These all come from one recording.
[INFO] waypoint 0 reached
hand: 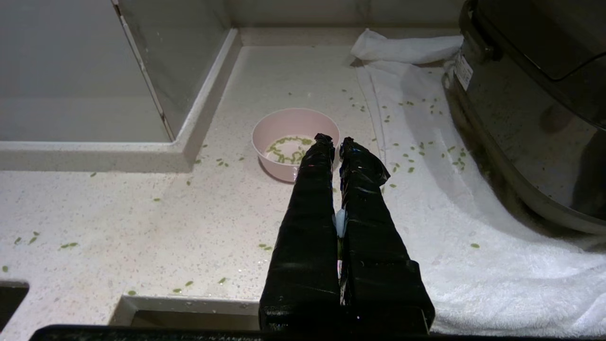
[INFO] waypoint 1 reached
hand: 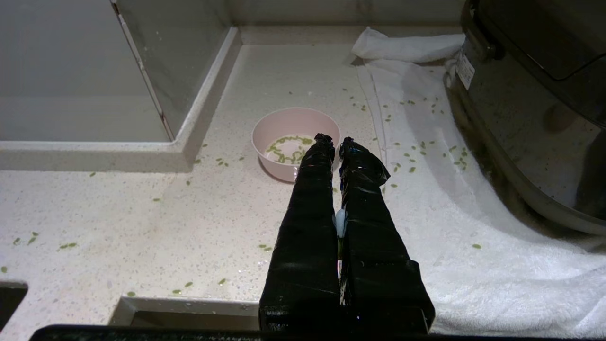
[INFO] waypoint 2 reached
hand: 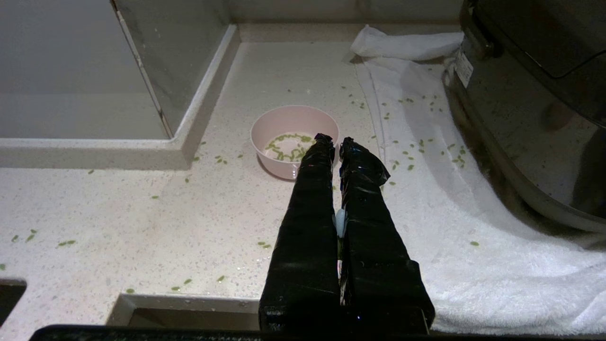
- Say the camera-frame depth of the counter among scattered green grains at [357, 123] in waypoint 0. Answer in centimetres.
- 50.4 cm
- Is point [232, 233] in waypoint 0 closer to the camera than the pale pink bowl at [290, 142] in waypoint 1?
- Yes
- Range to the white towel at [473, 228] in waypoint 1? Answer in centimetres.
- 36.4 cm
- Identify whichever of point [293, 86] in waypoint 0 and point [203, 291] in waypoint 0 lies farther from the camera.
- Point [293, 86] in waypoint 0
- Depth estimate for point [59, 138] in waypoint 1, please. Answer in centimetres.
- 40.5 cm
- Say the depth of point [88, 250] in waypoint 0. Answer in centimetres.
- 34.9 cm
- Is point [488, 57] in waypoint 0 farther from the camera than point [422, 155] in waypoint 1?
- No
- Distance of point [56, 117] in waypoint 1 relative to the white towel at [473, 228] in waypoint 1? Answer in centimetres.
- 52.9 cm
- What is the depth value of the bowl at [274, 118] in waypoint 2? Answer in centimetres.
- 45.4 cm
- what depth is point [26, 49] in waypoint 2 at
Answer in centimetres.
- 32.6 cm
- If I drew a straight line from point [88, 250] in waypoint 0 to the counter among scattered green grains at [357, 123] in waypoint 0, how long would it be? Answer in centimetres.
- 40.5 cm
